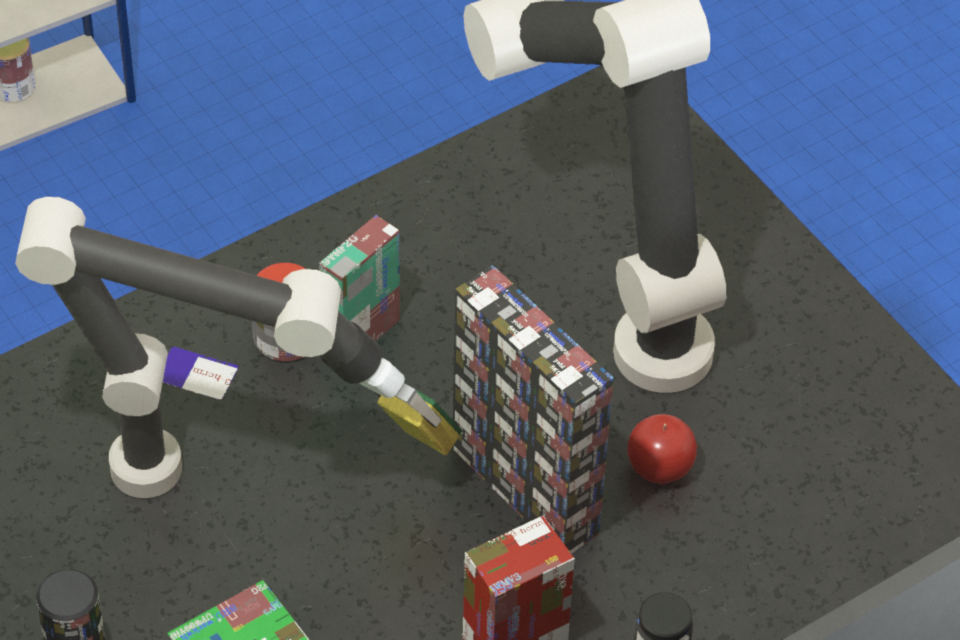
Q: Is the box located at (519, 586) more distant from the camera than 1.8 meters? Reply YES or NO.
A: YES.
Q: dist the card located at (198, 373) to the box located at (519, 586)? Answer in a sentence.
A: A string stretched from the card located at (198, 373) to the box located at (519, 586) would measure 0.58 meters.
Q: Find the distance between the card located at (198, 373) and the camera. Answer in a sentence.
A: The depth of the card located at (198, 373) is 3.50 meters.
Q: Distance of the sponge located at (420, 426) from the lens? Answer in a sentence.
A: Along the camera's viewing axis, the sponge located at (420, 426) is 3.24 meters out.
